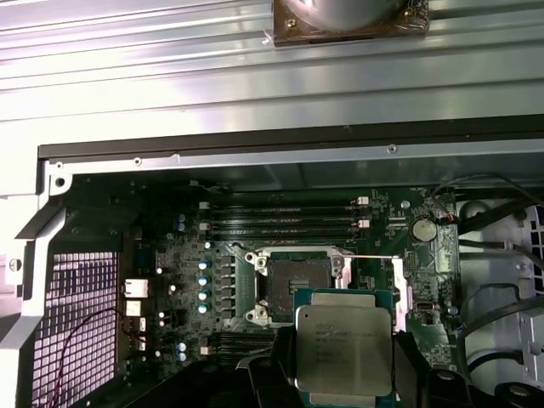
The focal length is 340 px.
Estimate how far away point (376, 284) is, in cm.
30.5
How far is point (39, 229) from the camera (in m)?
0.21
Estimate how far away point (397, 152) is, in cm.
16.7
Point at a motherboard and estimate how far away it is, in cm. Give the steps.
Pixel: (235, 257)
Edges: (125, 286), (459, 277)
Size in pixels = √((459 − 125)² + (286 − 277)²) = 334 px
Real size ≈ 30.2 cm
Distance = focal length × real size ÷ size in pixels = 340 × 30.2 ÷ 334 = 30.7 cm
